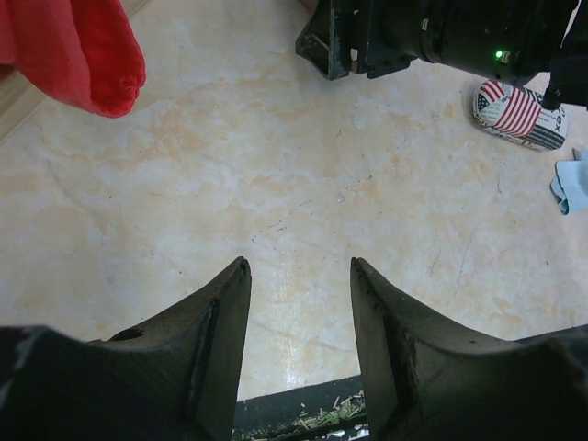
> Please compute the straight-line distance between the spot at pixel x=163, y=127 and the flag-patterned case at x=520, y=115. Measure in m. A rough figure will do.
It comes to 0.41 m.
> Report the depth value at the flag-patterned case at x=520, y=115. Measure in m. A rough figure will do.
Somewhere near 0.43 m.
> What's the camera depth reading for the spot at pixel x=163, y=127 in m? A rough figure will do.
Somewhere near 0.29 m.
